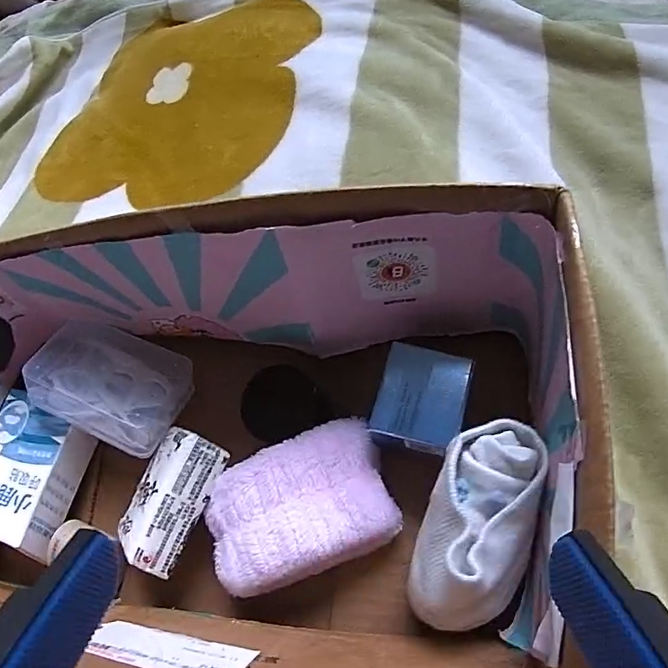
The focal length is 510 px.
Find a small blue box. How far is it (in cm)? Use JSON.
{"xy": [420, 405], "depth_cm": 19.1}
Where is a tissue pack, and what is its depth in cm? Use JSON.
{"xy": [171, 501], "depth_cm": 20.2}
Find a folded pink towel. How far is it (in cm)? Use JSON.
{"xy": [299, 506], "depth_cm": 19.2}
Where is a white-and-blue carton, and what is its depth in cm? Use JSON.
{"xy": [19, 480], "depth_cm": 22.2}
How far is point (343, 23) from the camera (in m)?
0.339
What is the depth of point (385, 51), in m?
0.319
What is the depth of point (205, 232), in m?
0.176
